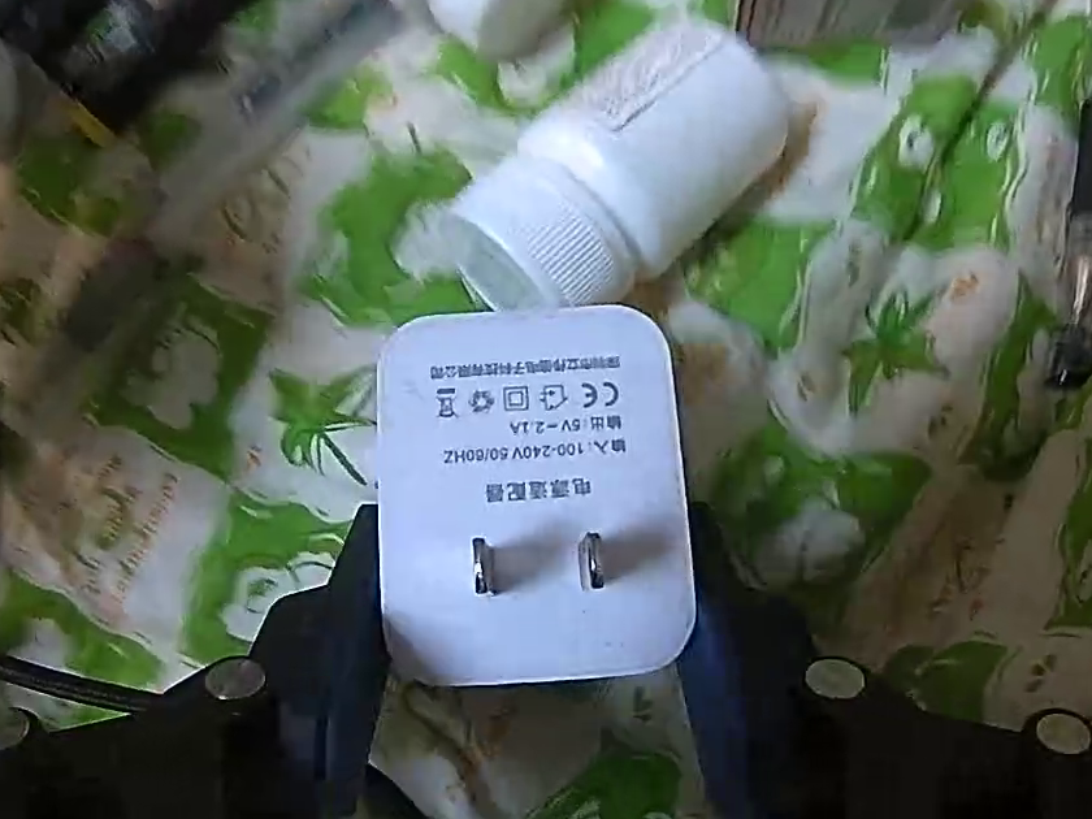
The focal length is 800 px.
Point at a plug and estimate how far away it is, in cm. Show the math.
Position in the image: (534, 507)
Edge pixels: (519, 312), (543, 682)
Apparent span = sqrt((543 - 519)^2 + (682 - 312)^2) = 371 px
True span: about 5.2 cm
Depth = focal length * true span / apparent span = 800 * 5.2 / 371 = 11.2 cm
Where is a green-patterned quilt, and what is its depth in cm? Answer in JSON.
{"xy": [1012, 554], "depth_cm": 10.1}
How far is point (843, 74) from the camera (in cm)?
14.7
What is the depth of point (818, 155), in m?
0.143
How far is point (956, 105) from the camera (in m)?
0.141
